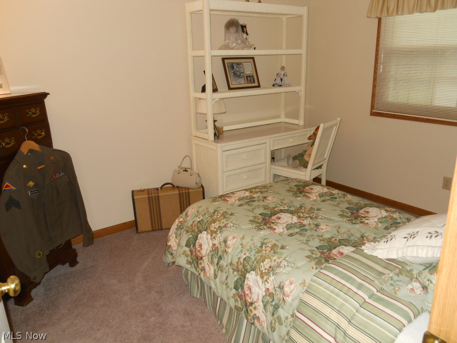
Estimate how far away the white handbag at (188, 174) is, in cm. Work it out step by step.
Opposite edges: (186, 155), (186, 188)
Real size ≈ 30.7 cm
Size in pixels = 188 - 155 = 33 px
Focal length ≈ 370 px
Distance = focal length · real size / size in pixels = 370 · 30.7 / 33 = 344.2 cm
